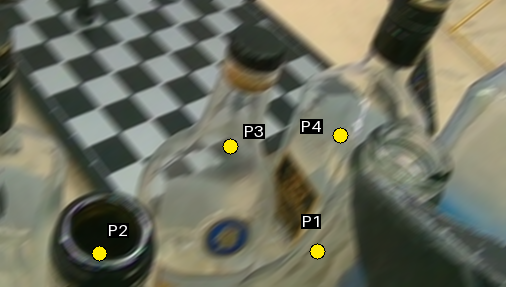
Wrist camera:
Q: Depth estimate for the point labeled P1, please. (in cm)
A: approx. 23.6 cm
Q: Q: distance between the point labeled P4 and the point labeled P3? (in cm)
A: approx. 7.7 cm
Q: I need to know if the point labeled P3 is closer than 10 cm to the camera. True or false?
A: false
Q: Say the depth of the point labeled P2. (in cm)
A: approx. 16.7 cm
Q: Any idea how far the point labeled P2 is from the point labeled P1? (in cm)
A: approx. 9.7 cm
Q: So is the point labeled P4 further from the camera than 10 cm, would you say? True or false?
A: true
